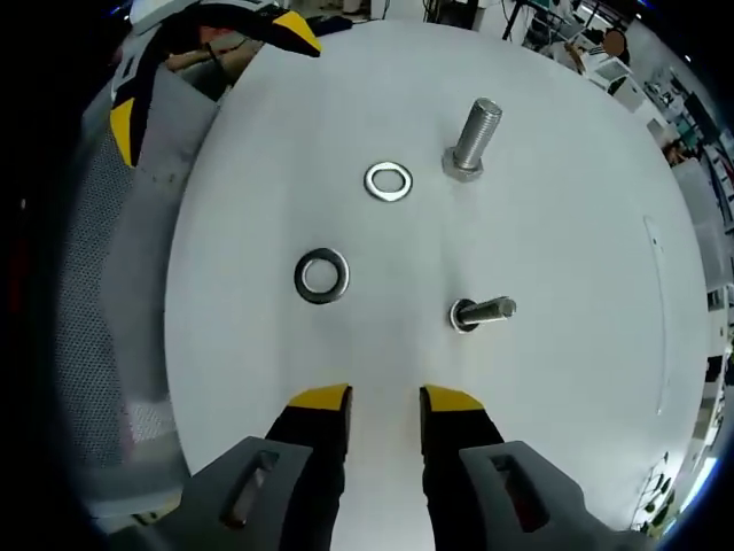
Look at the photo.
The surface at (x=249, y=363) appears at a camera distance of 5.5 inches.
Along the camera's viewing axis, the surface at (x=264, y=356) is 5.5 inches out.
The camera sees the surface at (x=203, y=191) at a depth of 6.6 inches.
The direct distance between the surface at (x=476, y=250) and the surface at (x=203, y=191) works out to 9.1 inches.
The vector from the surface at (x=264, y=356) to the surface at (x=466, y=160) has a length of 7.5 inches.
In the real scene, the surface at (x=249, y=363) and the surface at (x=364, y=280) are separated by 3.7 inches, point to point.
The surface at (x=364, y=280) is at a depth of 5.9 inches.
